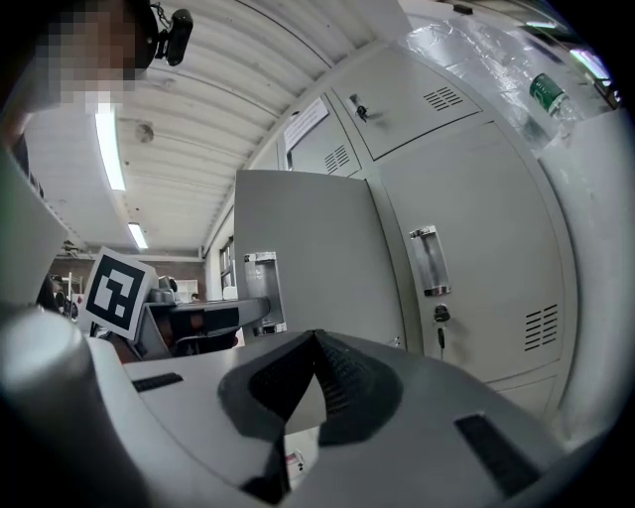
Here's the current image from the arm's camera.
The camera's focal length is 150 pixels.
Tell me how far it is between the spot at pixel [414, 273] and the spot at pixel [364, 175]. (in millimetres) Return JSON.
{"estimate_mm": 225}
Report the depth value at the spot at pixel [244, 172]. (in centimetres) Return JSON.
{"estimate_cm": 18.8}
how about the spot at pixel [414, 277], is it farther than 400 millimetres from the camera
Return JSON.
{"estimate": false}
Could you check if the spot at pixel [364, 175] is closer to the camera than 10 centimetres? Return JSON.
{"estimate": false}
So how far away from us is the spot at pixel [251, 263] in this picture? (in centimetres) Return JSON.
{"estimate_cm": 16.8}
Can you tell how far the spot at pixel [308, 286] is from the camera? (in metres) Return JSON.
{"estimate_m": 0.188}
